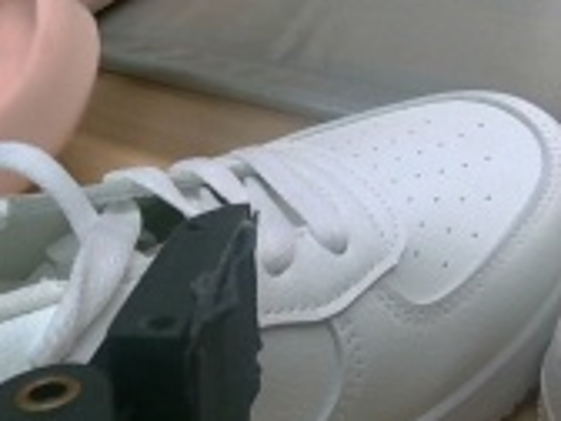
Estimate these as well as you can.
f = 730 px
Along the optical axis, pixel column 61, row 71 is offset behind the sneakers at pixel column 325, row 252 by 11.3 cm.
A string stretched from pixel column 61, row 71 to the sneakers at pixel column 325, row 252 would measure 15.4 cm.
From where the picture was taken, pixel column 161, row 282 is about 8.6 cm away.
